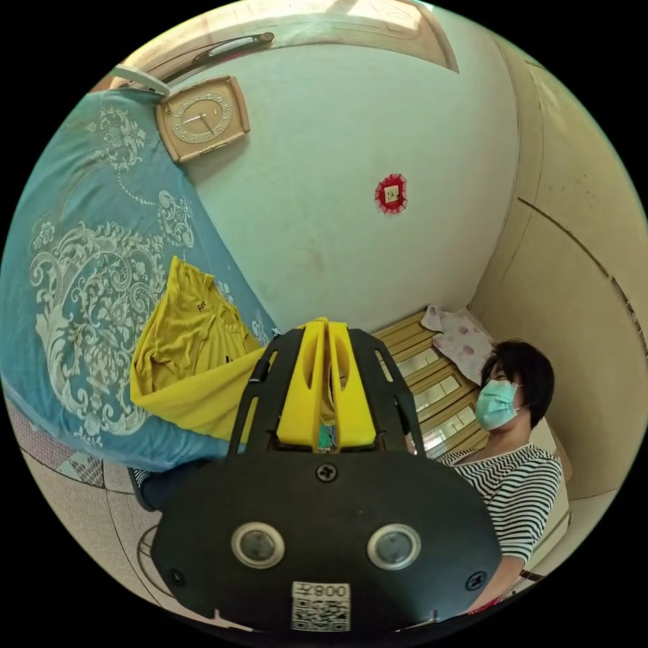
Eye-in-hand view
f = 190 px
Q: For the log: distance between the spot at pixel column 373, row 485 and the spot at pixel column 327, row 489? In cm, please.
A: ~1.4 centimetres
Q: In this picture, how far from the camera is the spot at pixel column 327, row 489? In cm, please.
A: ~4.3 centimetres
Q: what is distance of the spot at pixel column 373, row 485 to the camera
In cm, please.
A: ~4.4 centimetres
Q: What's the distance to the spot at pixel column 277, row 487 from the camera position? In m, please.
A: ~0.043 metres
